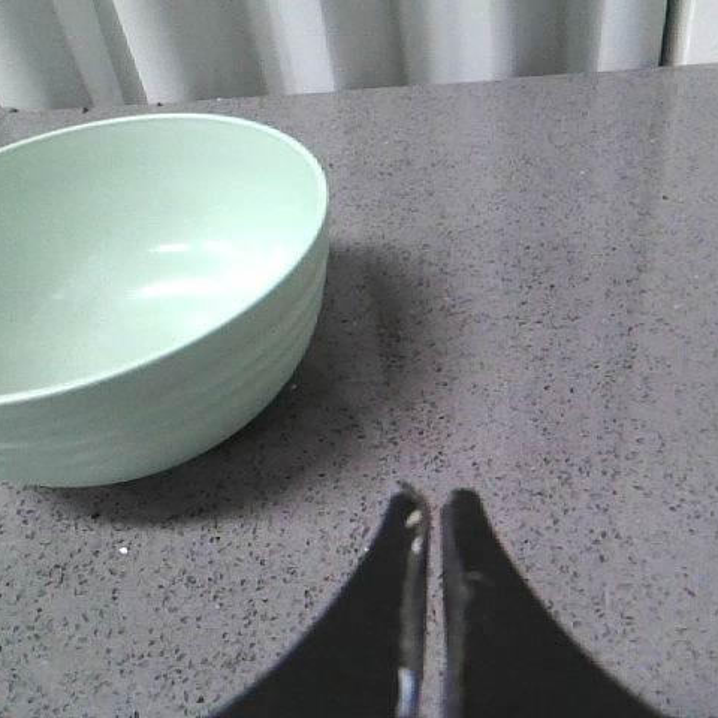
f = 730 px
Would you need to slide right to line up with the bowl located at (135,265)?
No.

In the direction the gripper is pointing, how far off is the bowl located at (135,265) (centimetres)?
Approximately 28.0 cm.

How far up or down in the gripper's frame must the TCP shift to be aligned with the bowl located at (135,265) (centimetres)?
Down: 2.7 cm.

